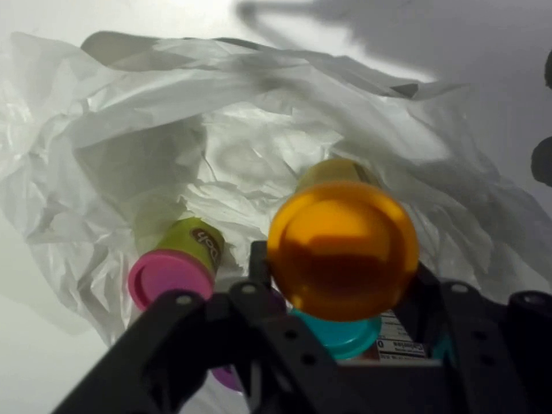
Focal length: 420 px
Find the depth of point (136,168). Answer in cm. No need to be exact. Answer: 23 cm.
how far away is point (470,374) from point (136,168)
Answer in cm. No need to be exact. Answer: 19 cm.
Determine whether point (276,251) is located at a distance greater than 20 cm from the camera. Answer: No.
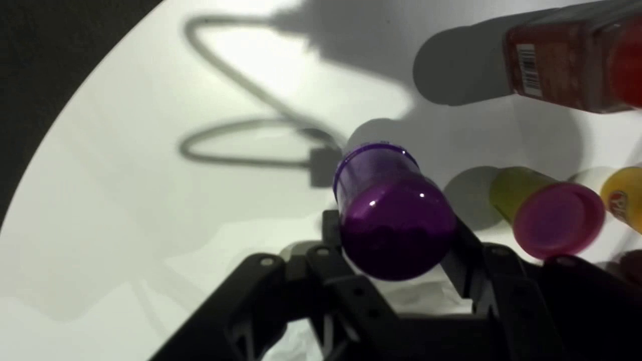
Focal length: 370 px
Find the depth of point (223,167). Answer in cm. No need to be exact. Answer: 26 cm.
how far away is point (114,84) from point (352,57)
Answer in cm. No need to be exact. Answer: 16 cm.
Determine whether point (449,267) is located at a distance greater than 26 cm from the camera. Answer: No.
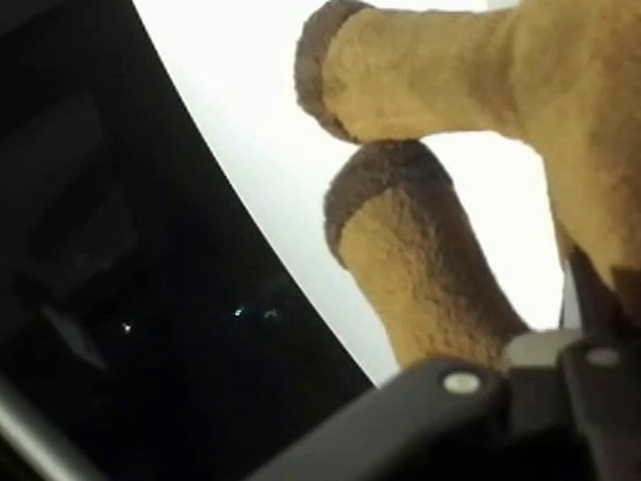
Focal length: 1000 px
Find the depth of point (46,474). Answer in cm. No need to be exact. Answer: 105 cm.
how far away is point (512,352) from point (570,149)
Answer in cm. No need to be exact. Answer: 3 cm.
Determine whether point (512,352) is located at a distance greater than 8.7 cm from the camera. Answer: Yes.
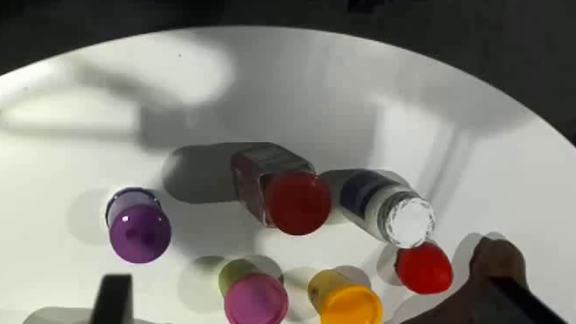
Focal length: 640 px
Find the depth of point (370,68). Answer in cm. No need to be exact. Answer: 54 cm.
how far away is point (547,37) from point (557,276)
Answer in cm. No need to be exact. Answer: 97 cm.
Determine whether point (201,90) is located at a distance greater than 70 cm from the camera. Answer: No.
